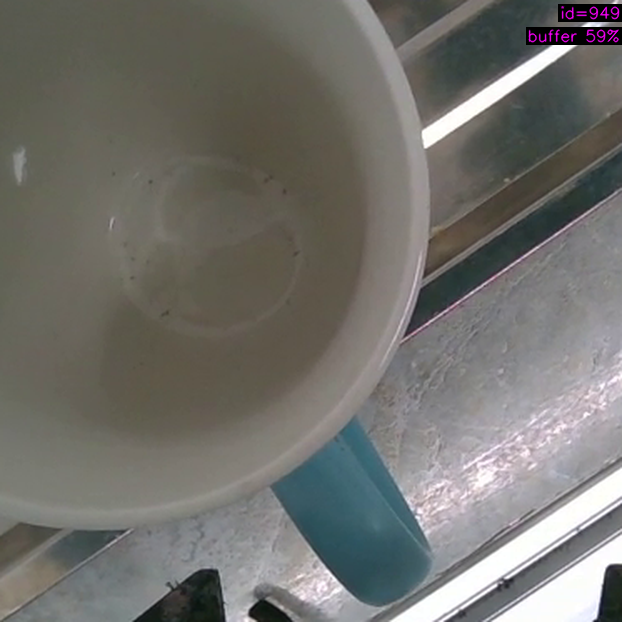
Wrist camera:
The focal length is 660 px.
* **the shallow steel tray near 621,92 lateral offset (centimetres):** 6.2 to the right
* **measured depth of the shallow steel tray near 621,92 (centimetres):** 18.9
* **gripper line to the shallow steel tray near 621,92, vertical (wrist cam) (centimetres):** 6.0 up
